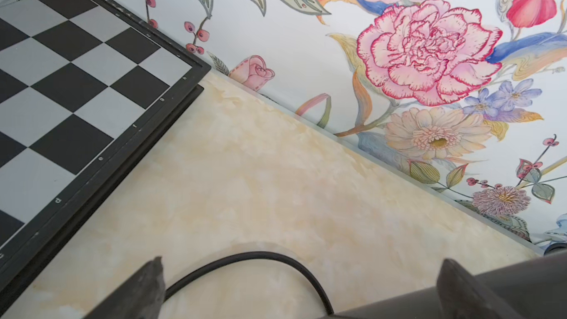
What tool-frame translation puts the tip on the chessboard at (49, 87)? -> Left: 197 mm, then up: 10 mm, then forward: 142 mm.
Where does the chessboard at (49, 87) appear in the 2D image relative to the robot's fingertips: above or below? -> Above.
